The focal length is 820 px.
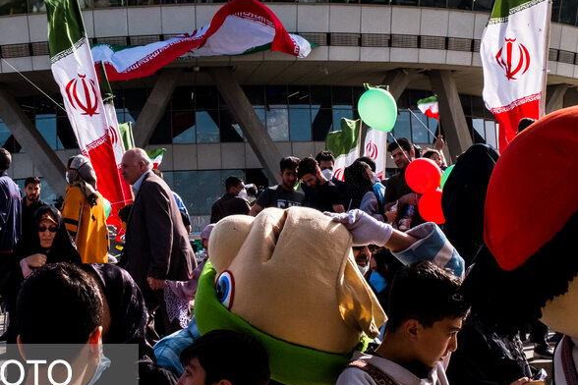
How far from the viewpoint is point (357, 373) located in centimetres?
230

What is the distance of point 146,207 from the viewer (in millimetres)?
5911

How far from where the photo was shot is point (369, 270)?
17.1 ft

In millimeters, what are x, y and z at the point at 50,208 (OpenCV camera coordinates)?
(-1980, 135, 6827)

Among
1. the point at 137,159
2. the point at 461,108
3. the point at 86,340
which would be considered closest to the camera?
the point at 86,340

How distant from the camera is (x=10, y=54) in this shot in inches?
1125

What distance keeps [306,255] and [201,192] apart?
1172 inches

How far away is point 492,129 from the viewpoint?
35196mm

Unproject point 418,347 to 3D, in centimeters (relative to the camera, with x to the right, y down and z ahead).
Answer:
(38, 45, 241)

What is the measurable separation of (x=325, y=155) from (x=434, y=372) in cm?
787

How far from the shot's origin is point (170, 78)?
29.4m

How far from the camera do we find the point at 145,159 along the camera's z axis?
613 centimetres

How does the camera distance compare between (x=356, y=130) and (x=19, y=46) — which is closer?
(x=356, y=130)

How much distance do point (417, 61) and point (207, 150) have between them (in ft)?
28.6

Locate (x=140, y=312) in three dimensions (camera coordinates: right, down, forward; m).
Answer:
(-0.56, 0.46, 3.11)

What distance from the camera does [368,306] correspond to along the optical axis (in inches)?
98.7

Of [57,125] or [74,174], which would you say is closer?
[74,174]

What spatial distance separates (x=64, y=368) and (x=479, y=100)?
34788mm

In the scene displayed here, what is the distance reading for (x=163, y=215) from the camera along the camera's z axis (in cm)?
588

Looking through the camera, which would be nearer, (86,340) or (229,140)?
(86,340)

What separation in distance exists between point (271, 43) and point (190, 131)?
22.5 ft

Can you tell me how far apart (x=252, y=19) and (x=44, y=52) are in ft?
24.6

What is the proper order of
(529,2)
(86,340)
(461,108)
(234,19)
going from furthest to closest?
(461,108) > (234,19) > (529,2) > (86,340)
